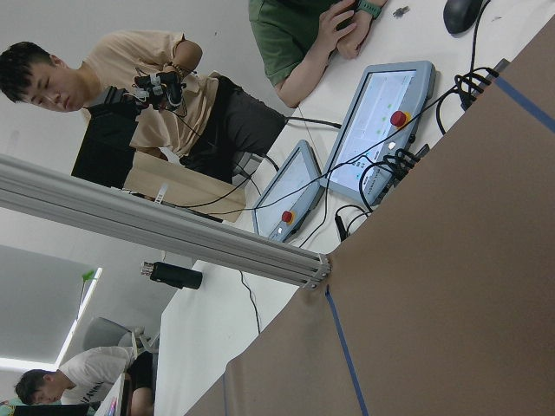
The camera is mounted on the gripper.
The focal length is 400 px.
For this image, determine the depth of the spot at [163, 162]. In metres, please. Reply in plain English.
Answer: In camera coordinates, the spot at [163, 162] has a depth of 1.316 metres.
how far away is the spot at [375, 319] from the camera in this shot
In metres, please. Reply in plain English.
Answer: The range from the camera to the spot at [375, 319] is 0.574 metres.
how far away is the spot at [96, 165] from the camera in this shot
In metres, please. Reply in plain English.
Answer: The distance from the camera to the spot at [96, 165] is 1.209 metres.
Is the spot at [296, 169] or is the spot at [349, 151] the farther one from the camera? Reply in plain English.
Answer: Between the spot at [296, 169] and the spot at [349, 151], the more distant from the lens is the spot at [296, 169].
Please verify whether the lens is less than 0.8 metres from the spot at [219, 237]. (yes/no)
Answer: yes
